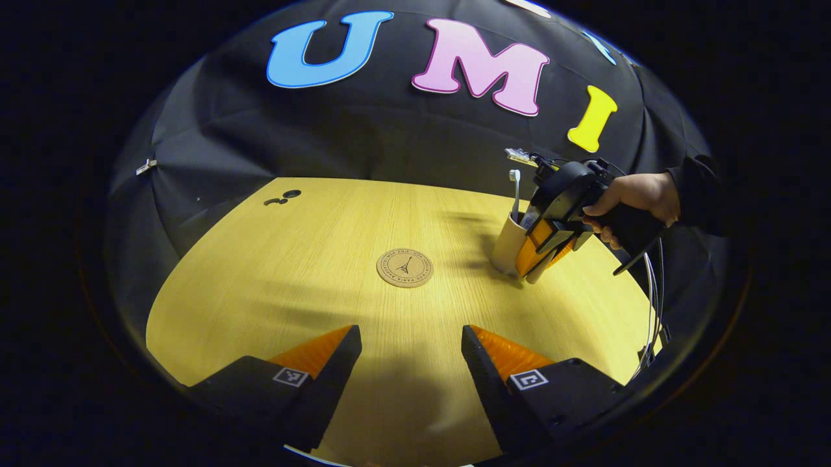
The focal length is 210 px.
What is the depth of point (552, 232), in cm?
21.0
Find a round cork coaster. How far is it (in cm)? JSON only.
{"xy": [405, 266], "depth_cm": 32.7}
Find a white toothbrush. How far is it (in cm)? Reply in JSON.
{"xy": [515, 176], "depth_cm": 29.7}
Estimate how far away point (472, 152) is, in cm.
51.8
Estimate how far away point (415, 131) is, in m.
0.47
